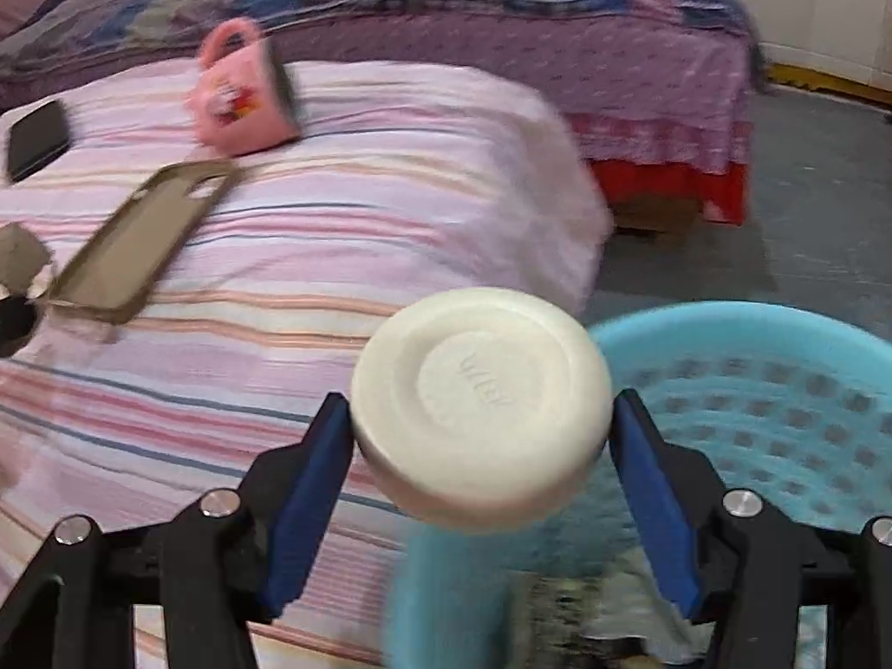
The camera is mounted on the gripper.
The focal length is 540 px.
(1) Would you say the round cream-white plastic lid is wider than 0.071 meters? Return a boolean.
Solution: False
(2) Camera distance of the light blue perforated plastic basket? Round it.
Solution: 0.22 meters.
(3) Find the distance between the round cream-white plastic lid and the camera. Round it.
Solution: 0.10 meters.
